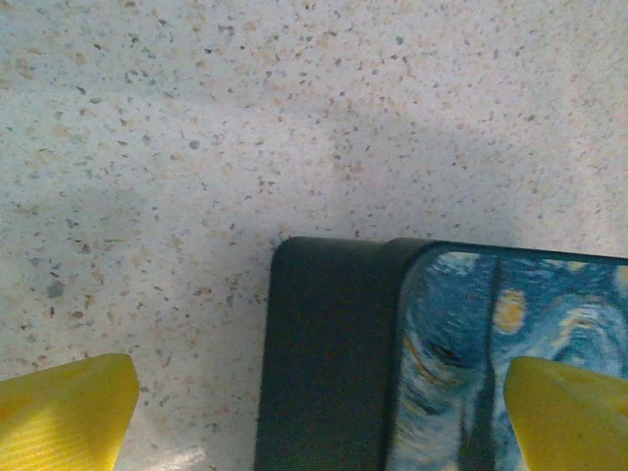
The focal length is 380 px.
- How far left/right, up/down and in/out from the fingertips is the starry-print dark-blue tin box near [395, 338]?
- Right 1.7 centimetres / up 1.5 centimetres / back 0.3 centimetres
